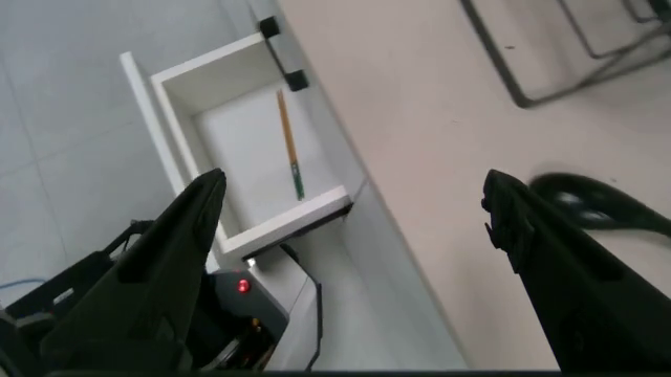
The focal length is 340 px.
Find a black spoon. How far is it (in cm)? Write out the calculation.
Pixel: (590, 202)
Endpoints: (591, 228), (612, 186)
Size in pixels = sqrt((612 - 591)^2 + (228 - 186)^2) = 47 px
True size: about 3.3 cm
Distance = focal length * true size / size in pixels = 340 * 3.3 / 47 = 23.9 cm
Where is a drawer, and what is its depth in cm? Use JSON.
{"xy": [206, 100], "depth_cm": 67.0}
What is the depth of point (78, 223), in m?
1.01
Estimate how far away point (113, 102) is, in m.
1.07
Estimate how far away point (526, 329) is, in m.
0.23
